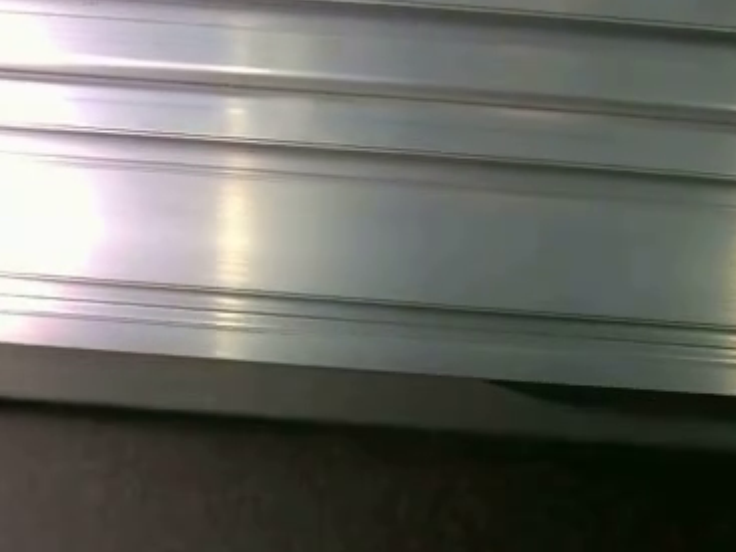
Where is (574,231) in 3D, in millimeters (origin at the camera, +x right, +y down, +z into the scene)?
(61, -13, 231)

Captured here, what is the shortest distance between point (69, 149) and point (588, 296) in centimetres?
15.9

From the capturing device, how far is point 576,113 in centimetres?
22.4

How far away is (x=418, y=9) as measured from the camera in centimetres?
22.2

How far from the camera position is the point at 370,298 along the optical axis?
0.780 feet

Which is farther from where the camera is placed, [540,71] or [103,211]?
[103,211]

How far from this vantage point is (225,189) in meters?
0.239

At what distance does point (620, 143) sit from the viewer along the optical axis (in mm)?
224

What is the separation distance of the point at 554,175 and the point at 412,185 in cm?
4.1

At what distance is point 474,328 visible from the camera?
0.236 metres

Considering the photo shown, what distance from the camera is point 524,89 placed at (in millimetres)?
224

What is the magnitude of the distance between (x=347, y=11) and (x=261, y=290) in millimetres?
83

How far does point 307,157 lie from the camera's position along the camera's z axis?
0.235 metres

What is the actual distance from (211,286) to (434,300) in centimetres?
6.7

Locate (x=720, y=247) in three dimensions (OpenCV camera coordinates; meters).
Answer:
(0.105, -0.009, 0.228)

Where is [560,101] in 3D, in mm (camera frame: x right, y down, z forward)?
(55, -49, 224)

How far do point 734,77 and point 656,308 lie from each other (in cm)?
6.9

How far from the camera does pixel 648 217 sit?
22.8cm

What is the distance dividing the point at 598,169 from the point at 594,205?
10mm
